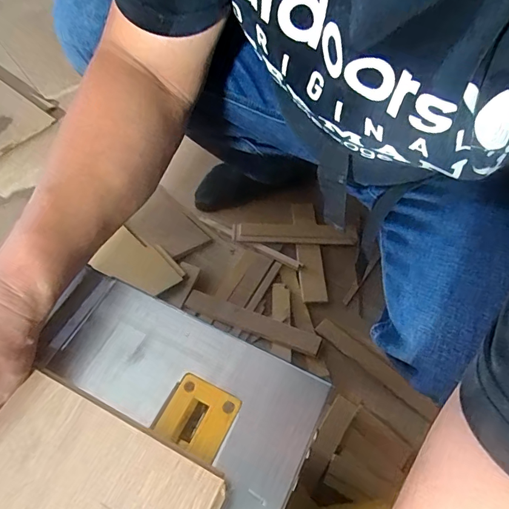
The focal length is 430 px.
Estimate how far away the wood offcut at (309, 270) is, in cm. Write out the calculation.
Endpoints: (306, 244), (315, 303)
Real size ~ 9.4 cm
Apparent size = sqrt((315 - 306)**2 + (303 - 244)**2) = 60 px
Distance = focal length * real size / apparent size = 430 * 9.4 / 60 = 67.4 cm
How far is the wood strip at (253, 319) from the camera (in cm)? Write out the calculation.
Endpoints: (187, 298), (319, 347)
Real size ~ 20.7 cm
Apparent size = sqrt((319 - 187)**2 + (347 - 298)**2) = 141 px
Distance = focal length * real size / apparent size = 430 * 20.7 / 141 = 63.1 cm
